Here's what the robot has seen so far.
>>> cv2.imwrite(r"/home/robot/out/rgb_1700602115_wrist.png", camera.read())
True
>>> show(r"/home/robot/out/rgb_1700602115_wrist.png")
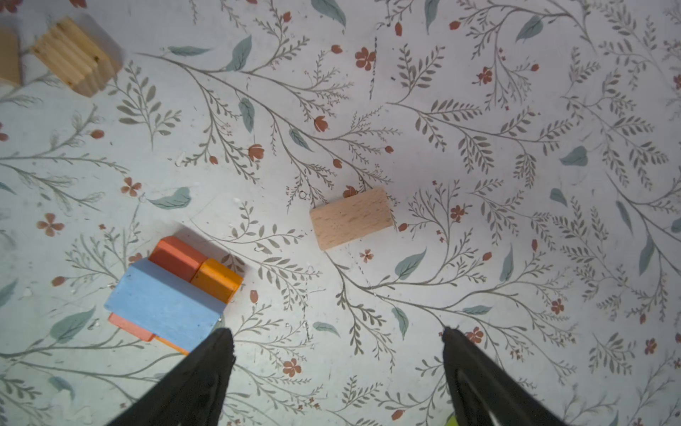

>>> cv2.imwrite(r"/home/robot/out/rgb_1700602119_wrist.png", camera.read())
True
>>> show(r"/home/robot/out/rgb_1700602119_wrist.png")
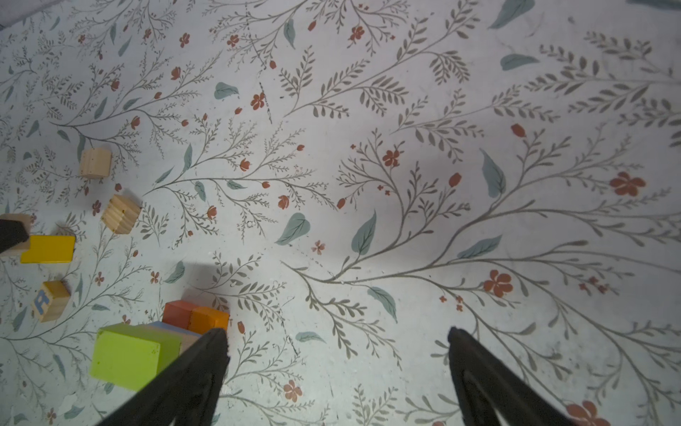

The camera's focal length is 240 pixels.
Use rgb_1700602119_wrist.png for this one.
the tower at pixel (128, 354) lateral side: Left.
